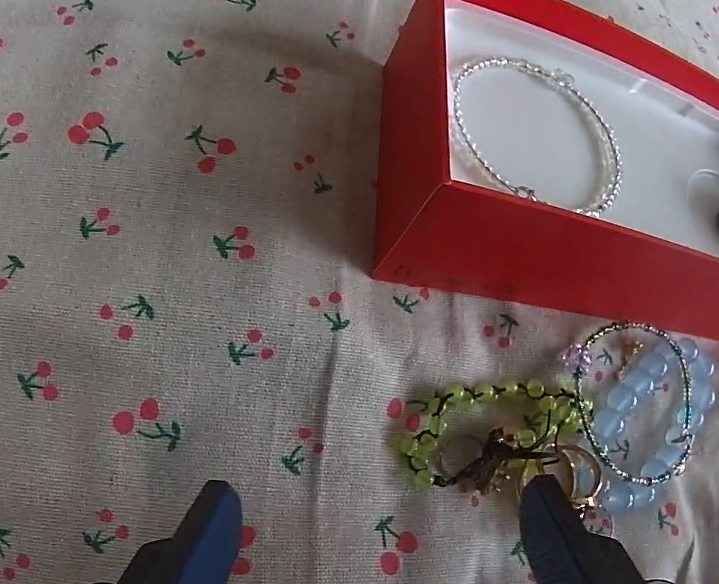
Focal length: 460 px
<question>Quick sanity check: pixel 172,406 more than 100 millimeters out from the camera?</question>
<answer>yes</answer>
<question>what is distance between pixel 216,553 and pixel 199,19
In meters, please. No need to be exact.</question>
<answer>0.17 meters</answer>
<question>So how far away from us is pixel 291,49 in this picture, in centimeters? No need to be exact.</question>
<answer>18 centimeters</answer>
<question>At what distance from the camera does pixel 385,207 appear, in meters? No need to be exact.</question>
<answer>0.17 meters</answer>
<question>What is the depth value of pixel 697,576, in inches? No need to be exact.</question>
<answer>6 inches</answer>
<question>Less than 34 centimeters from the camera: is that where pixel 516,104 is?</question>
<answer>yes</answer>
